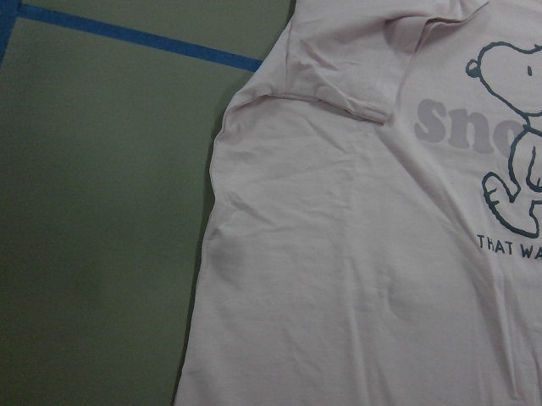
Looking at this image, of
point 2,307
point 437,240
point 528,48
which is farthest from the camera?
point 528,48

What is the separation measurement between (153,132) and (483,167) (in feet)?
0.81

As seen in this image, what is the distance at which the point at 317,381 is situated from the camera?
0.26 m

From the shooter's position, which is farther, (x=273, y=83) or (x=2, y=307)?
(x=273, y=83)

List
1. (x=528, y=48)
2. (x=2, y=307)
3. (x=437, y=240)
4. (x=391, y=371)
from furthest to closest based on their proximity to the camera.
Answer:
1. (x=528, y=48)
2. (x=437, y=240)
3. (x=391, y=371)
4. (x=2, y=307)

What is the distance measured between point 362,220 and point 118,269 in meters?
0.17

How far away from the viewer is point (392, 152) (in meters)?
0.29

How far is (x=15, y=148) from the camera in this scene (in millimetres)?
247

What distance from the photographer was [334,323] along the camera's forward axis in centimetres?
26.5

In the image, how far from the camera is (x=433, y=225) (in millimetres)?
289

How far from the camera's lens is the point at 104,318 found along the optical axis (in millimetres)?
240

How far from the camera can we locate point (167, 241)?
25.4cm

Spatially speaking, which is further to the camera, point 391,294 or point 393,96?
point 393,96

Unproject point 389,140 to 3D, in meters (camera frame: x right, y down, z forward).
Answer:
(0.089, -0.048, 0.295)

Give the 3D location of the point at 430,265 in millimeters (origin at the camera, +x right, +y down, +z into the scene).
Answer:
(115, 43, 284)

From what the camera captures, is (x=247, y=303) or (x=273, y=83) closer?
(x=247, y=303)

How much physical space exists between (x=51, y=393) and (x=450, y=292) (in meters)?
0.27

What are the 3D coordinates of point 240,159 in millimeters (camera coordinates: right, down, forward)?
(-22, -32, 271)

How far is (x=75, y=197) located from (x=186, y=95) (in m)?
0.10

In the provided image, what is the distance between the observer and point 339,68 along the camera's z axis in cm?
29.5

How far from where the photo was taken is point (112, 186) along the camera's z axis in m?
0.25

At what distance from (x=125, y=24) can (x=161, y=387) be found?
0.797ft

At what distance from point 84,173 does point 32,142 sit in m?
0.04
